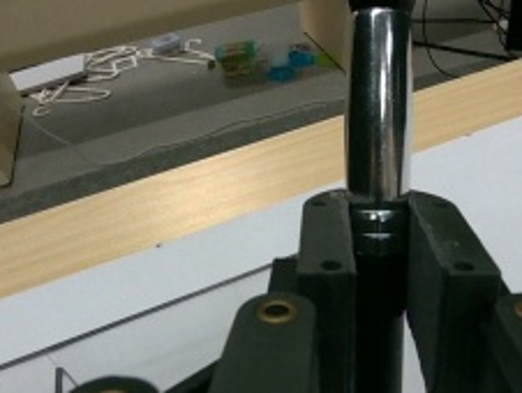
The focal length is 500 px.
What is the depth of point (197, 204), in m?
0.326
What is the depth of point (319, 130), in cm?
37.9
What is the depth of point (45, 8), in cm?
125.4
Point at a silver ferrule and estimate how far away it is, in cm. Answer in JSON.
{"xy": [379, 77], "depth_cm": 9.2}
